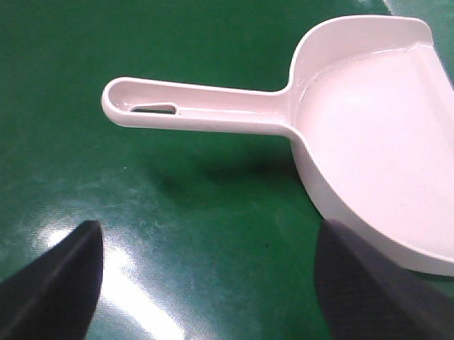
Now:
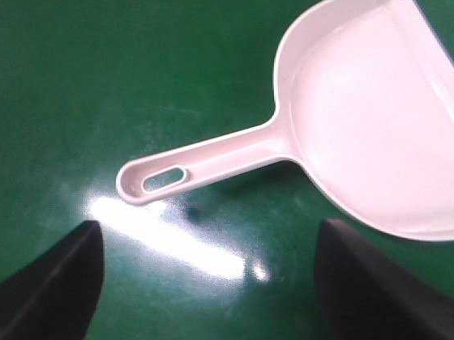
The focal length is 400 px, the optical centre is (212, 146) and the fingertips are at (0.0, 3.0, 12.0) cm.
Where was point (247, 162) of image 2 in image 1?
[245, 119]
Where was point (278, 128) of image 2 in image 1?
[285, 104]
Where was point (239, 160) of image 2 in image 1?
[237, 116]
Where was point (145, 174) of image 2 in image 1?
[135, 101]
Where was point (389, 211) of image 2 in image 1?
[386, 225]
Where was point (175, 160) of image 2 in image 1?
[170, 98]
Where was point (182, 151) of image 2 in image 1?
[180, 88]
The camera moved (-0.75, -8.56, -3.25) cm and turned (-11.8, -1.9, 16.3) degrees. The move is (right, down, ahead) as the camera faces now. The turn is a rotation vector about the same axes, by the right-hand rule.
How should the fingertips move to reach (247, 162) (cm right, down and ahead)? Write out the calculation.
Match in image 1: (245, 119)
Lens distortion: small
Corrected for the turn = (245, 119) rotated by (11.8, 1.9, -16.3) degrees = (238, 24)
Disparity in y = 24 - 162 = -138 px
Pixels from centre = 24 - 146 = -122 px
Depth = (focal length * move down - pixels from centre * move ahead) / disparity = (400 * (-8.56) - (-122) * (-3.25)) / (-138) = (-3424 - 396.5) / (-138) = -3820.5 / (-138) = 27.7 cm
Right of the camera = (x - centre x) * depth / focal length = (247 - 212) * 27.7 / 400 = 2.4 cm
Down from the camera = (y - centre y) * depth / focal length = (162 - 146) * 27.7 / 400 = 1.1 cm
From the fingertips = (right, down, depth) - fingertips = (2.4, 1.1, 27.7) - (0.0, 3.0, 12.0) = (2.4, -1.9, 15.7) cm
Would the fingertips close on that exact spot? no
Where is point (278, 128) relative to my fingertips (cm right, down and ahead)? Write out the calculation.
Match in image 1: (285, 104)
Lens distortion: small
Corrected for the turn = (285, 104) rotated by (11.8, 1.9, -16.3) degrees = (275, -4)
Disparity in y = -4 - 128 = -132 px
Pixels from centre = -4 - 146 = -150 px
Depth = (focal length * move down - pixels from centre * move ahead) / disparity = (400 * (-8.56) - (-150) * (-3.25)) / (-132) = (-3424 - 487.5) / (-132) = -3911.5 / (-132) = 29.6 cm
Right of the camera = (x - centre x) * depth / focal length = (278 - 212) * 29.6 / 400 = 4.9 cm
Down from the camera = (y - centre y) * depth / focal length = (128 - 146) * 29.6 / 400 = -1.3 cm
From the fingertips = (right, down, depth) - fingertips = (4.9, -1.3, 29.6) - (0.0, 3.0, 12.0) = (4.9, -4.3, 17.6) cm
Would the fingertips close on that exact spot? no
